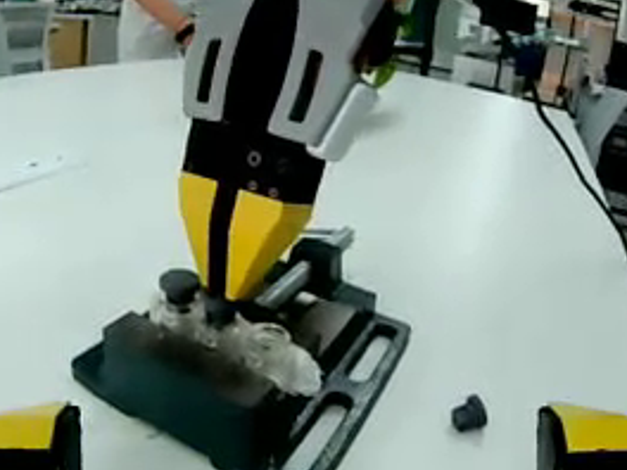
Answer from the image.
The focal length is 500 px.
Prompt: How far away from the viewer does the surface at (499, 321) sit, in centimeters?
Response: 35.8

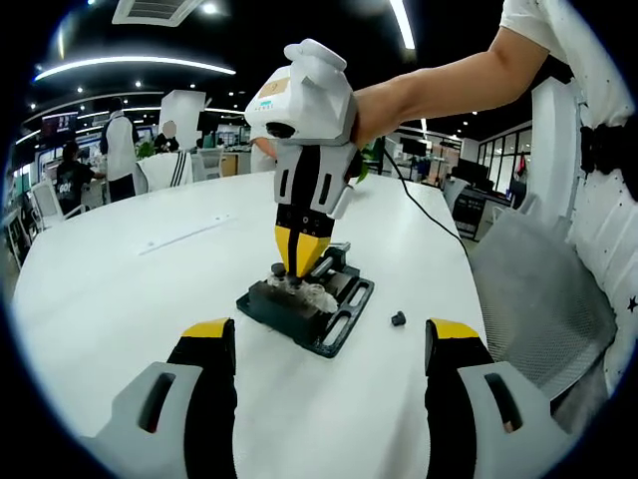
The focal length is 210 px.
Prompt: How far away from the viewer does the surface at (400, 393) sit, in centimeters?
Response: 15.3

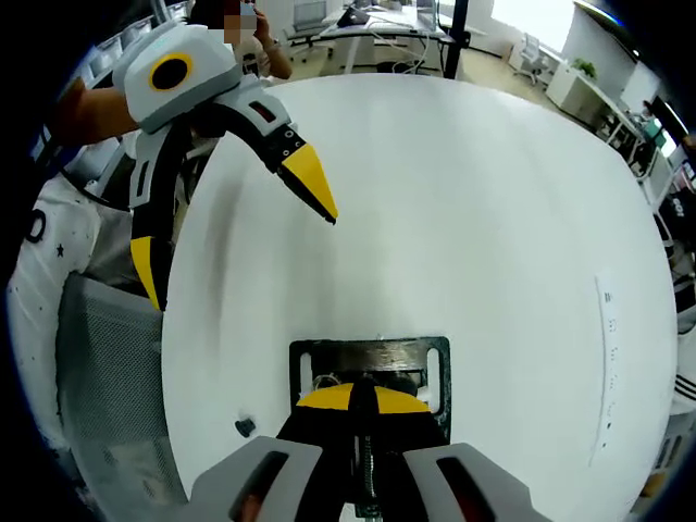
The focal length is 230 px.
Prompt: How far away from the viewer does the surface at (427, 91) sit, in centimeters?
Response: 31.4

